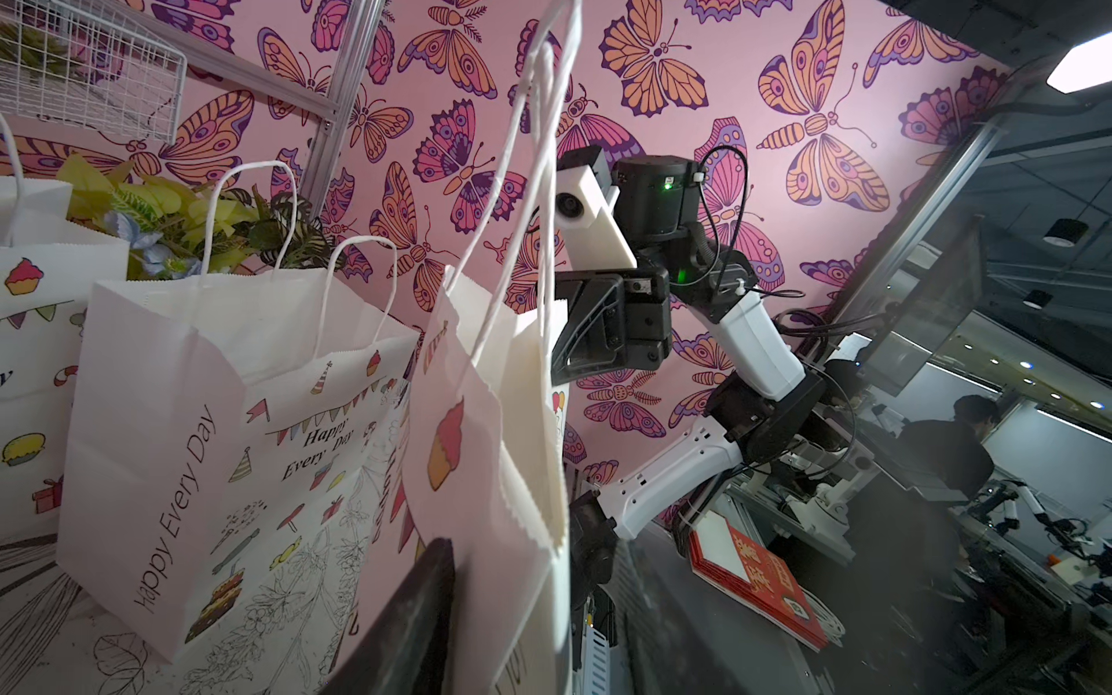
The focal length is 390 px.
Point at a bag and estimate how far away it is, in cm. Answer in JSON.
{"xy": [249, 464], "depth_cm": 28.7}
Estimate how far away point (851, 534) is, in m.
1.135
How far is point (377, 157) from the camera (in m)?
0.777
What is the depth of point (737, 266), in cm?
36.2
